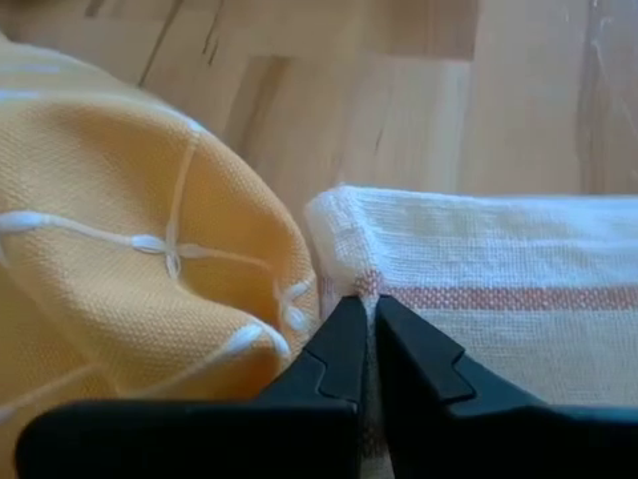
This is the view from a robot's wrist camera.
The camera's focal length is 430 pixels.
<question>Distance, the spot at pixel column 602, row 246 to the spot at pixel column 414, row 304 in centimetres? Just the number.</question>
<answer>6.2</answer>
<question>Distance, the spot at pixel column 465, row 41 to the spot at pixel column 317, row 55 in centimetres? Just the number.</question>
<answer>6.0</answer>
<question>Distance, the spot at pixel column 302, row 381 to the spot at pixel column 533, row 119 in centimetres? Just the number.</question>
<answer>13.7</answer>
